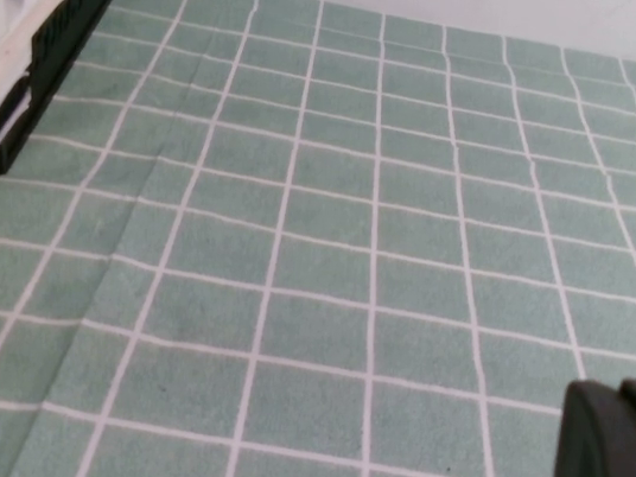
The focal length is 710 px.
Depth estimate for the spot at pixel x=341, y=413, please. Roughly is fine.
10 inches

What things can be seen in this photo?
checked cloth, black-and-white object, dark gripper tip

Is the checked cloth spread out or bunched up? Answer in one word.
spread

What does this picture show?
A green cloth with a grid of pale lines covers a surface, with part of a black-and-white object at the upper left and a dark gripper tip at the lower right.

